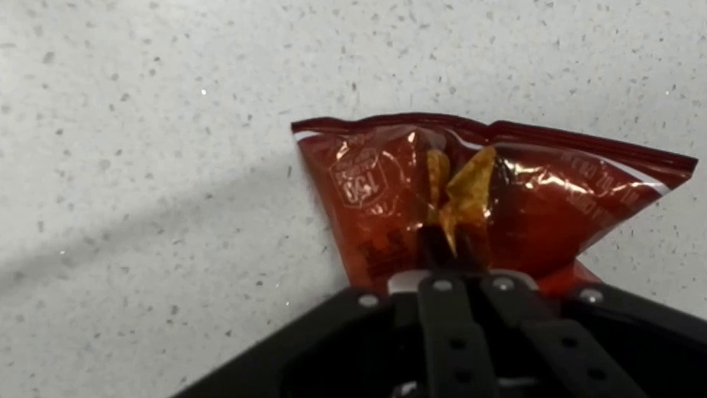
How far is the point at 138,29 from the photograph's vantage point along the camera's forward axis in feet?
0.59

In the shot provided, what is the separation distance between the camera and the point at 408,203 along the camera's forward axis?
169 millimetres

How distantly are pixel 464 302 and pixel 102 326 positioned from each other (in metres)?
0.13

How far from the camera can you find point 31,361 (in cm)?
17.8

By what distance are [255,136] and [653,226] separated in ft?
0.63

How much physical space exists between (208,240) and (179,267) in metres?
0.01

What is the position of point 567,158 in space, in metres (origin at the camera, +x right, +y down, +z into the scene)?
(0.065, -0.012, 0.164)

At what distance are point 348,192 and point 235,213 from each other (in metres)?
0.05

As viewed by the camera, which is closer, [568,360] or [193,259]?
[568,360]

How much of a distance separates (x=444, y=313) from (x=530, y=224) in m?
0.06

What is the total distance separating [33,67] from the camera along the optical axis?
0.558ft

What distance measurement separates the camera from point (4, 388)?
0.577ft

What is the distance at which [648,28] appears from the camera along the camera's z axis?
0.805 feet

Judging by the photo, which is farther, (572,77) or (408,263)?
(572,77)

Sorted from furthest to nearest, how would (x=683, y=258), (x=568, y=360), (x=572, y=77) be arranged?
(x=683, y=258) > (x=572, y=77) > (x=568, y=360)

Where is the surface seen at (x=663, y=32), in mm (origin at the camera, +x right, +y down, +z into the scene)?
(141, -76, 248)

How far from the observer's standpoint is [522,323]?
0.350 ft

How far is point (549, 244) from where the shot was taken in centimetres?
16.5

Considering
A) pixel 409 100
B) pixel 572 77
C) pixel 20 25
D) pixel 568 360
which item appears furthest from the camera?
pixel 572 77

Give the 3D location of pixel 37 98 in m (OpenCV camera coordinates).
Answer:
(-0.101, -0.032, 0.171)

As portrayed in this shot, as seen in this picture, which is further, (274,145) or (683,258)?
(683,258)

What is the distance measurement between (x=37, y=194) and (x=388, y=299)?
0.12 meters

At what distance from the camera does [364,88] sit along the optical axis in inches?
8.10
